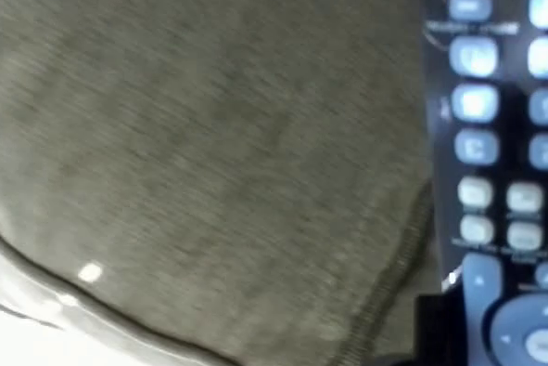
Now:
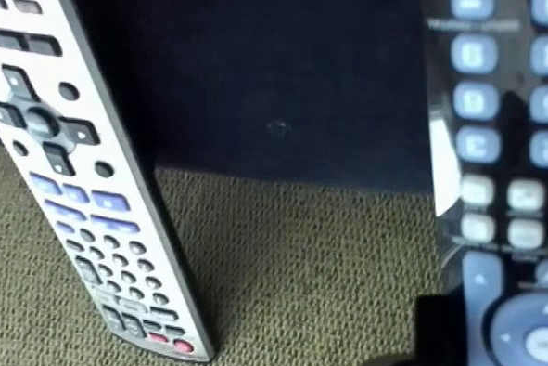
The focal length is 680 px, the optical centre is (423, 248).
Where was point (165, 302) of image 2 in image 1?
out of view
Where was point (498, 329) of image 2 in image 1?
moved
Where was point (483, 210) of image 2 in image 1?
moved
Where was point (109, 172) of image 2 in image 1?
out of view
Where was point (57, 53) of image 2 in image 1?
out of view
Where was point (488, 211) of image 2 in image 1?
moved
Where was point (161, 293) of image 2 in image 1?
out of view
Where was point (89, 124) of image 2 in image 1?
out of view
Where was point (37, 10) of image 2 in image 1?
out of view
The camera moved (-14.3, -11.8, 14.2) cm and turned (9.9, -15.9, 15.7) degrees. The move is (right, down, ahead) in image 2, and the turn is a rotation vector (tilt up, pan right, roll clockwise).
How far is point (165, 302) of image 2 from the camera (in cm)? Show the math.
Same point in image 1: out of view, so can't triangulate
Depth: about 24.6 cm
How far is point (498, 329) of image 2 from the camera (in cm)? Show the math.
Same point in image 1: it moved, so can't triangulate
Depth: about 14.9 cm
